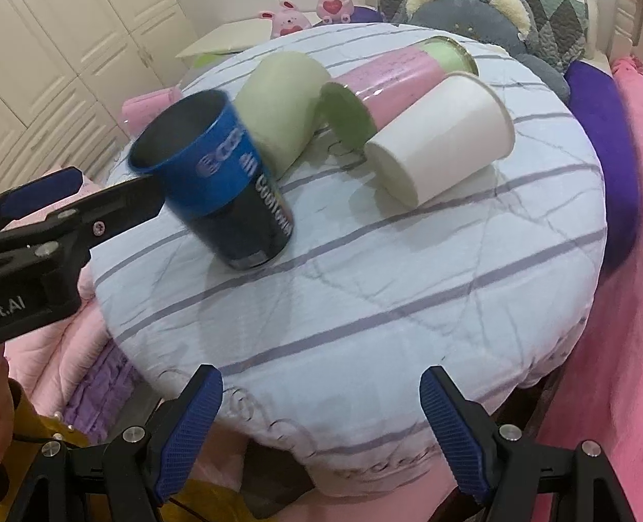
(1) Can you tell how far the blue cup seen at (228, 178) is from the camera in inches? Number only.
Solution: 6.0
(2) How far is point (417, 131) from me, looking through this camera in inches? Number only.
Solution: 6.6
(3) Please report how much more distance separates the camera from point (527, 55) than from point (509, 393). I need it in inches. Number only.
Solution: 16.0
